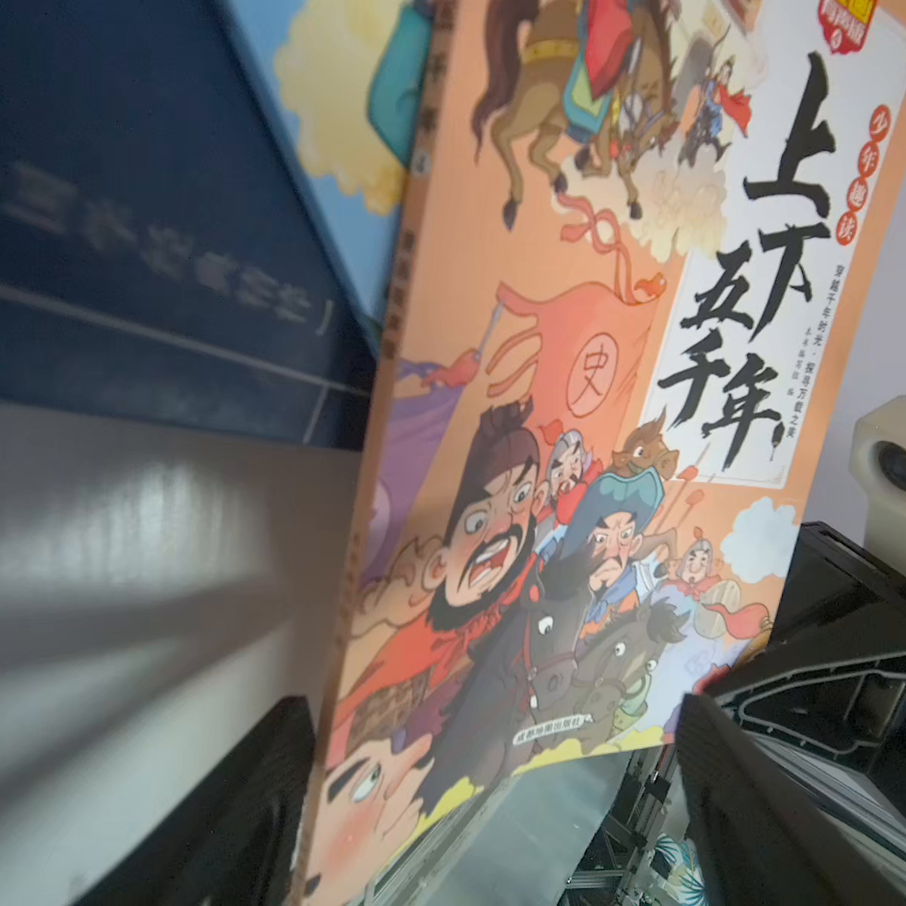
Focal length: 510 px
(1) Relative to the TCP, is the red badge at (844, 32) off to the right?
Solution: Yep
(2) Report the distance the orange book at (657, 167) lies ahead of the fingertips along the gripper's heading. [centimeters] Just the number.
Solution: 4.9
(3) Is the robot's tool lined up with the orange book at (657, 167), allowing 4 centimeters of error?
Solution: Nope
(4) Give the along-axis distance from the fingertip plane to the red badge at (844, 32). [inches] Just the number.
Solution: 3.2
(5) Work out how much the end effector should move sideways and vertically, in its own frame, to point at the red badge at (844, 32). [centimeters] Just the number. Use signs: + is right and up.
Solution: [8.2, 11.3]
